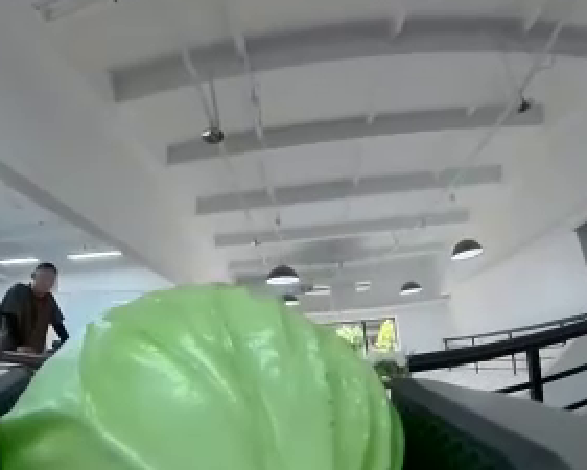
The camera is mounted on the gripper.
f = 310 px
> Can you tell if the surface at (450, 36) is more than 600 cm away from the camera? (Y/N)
N
